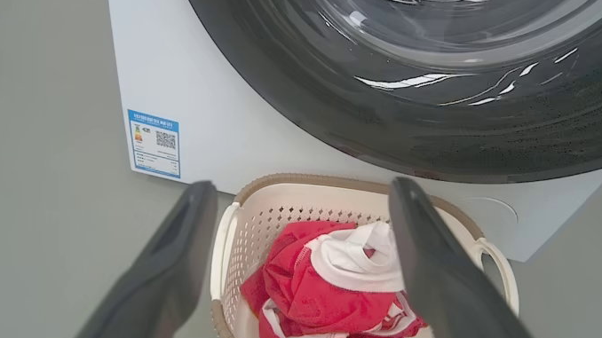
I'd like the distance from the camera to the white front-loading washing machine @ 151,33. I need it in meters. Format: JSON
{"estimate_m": 0.453}

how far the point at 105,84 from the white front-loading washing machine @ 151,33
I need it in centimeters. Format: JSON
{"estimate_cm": 36.8}

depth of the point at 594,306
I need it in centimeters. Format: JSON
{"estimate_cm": 62.9}

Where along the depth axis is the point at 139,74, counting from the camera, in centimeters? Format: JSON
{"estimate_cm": 49.7}

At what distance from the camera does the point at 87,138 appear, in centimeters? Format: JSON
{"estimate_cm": 68.3}

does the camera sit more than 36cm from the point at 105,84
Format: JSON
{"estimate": true}

